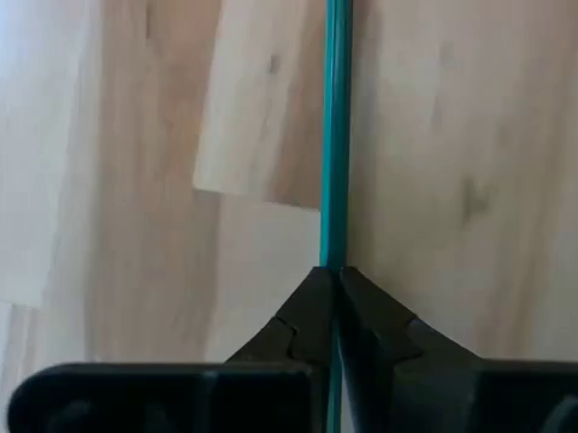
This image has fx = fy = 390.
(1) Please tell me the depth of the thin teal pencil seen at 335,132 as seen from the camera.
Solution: 4.4 inches.
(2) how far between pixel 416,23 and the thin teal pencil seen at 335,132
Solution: 1.5 inches.
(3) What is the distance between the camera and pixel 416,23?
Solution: 4.3 inches.
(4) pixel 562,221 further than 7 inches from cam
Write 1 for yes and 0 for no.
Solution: 0
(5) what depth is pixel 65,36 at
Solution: 5.0 inches.
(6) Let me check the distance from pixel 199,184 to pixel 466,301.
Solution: 3.3 inches.
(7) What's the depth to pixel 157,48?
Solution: 4.8 inches.
